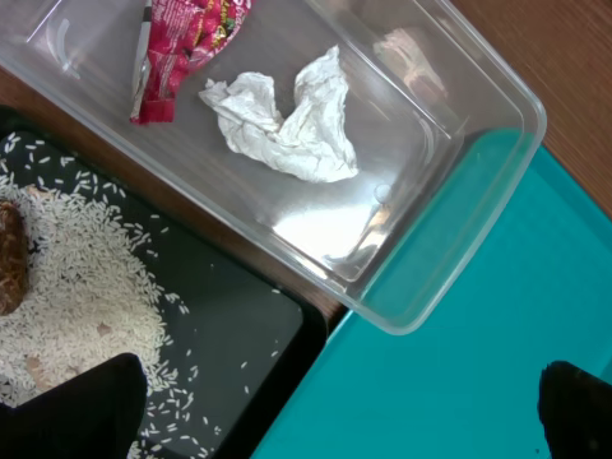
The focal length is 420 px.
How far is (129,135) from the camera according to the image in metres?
0.307

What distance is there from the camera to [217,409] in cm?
33.3

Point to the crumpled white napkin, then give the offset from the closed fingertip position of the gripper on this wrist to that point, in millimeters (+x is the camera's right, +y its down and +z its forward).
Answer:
(297, 148), offset (-13, -92, 205)

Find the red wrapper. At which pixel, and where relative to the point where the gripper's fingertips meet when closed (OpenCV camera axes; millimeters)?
(184, 46), offset (-89, -157, 191)

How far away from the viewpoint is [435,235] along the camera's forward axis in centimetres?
30.7

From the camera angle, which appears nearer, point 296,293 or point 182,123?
point 182,123

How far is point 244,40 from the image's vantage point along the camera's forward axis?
0.319m

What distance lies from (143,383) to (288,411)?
0.863 feet

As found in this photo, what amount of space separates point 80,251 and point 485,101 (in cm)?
30.9

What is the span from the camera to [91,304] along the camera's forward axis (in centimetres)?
30.8

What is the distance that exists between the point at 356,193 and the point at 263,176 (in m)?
0.077

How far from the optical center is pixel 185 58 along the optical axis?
0.929 ft

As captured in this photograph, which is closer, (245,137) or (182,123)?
(245,137)

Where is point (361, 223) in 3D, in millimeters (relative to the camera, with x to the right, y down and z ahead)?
(47, -5, 347)

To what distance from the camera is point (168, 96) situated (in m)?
0.268

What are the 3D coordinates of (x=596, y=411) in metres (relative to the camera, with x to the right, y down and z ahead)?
(0.053, 0.033, 0.070)

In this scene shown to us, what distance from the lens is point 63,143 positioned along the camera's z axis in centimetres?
30.0

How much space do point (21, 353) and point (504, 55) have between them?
46.0 cm

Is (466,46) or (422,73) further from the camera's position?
(422,73)
